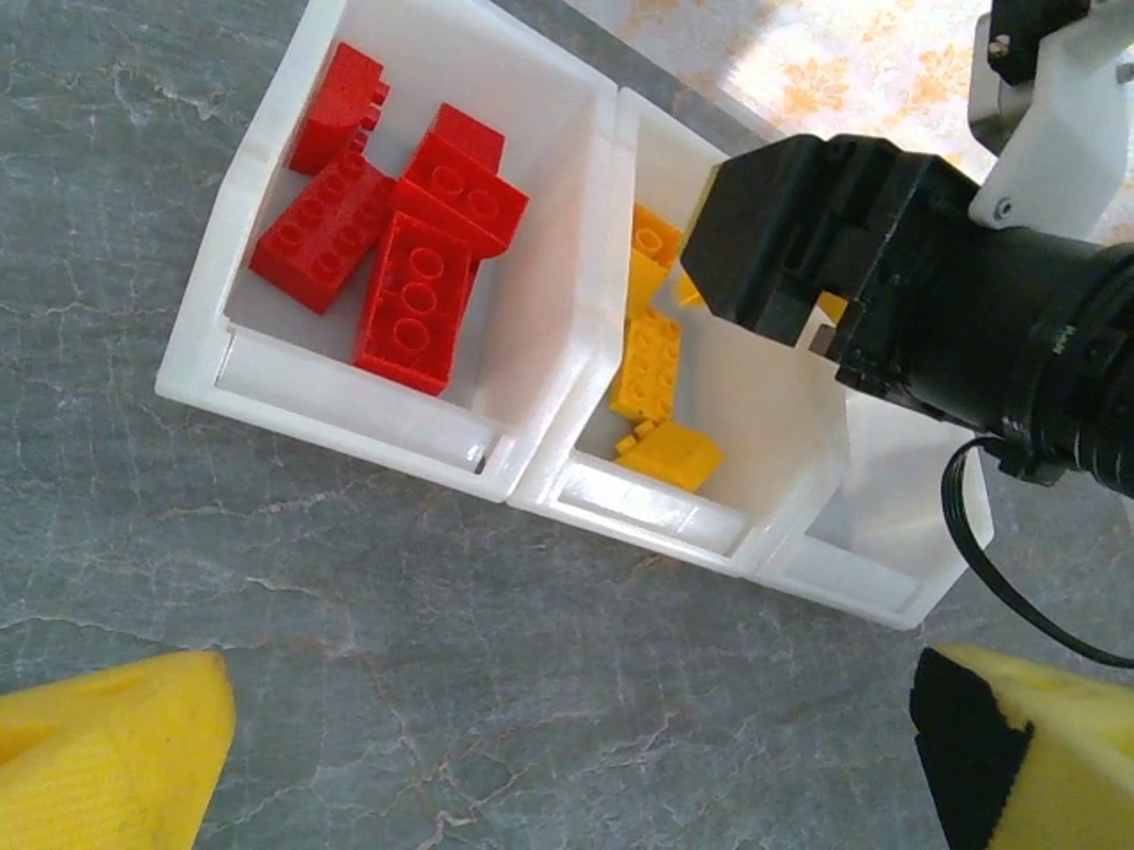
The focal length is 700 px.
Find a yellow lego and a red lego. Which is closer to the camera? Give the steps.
Yellow lego: pixel (667, 452), depth ≈ 31.3 cm
Red lego: pixel (309, 252), depth ≈ 25.6 cm
Comparison: 25.6 < 31.3
Answer: red lego
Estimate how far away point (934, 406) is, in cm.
21.0
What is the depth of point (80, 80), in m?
0.25
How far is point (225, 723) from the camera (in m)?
0.10
